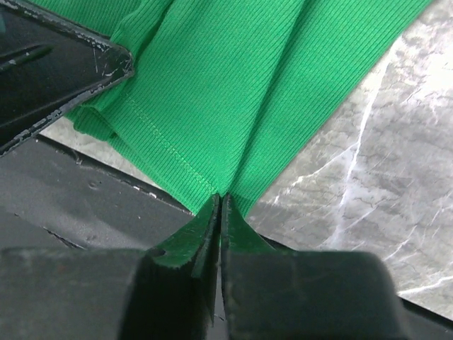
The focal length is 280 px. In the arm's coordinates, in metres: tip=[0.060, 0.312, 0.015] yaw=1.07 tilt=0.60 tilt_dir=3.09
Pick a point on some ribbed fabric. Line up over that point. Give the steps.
Ribbed fabric: pixel (239, 79)
Where the gripper would land: (224, 199)
Gap right in the image: about 0.010 m
Gap up in the image: about 0.063 m
Image right, in the arm's axes = (cos(yaw), sin(yaw)) = (cos(1.07), sin(1.07)) = (0.480, 0.877)
Image up, in the arm's axes = (-sin(yaw), cos(yaw)) = (-0.877, 0.480)
Move = gap right * image right + gap up * image up = 0.010 * (0.480, 0.877) + 0.063 * (-0.877, 0.480) = (-0.050, 0.039) m
New position = tip + move = (0.060, 0.312) + (-0.050, 0.039) = (0.010, 0.351) m
Length of the move = sqrt((-0.050)^2 + 0.039^2) = 0.063 m
Lined up before moving (within 0.02 m)? 0.063 >= 0.02, so no
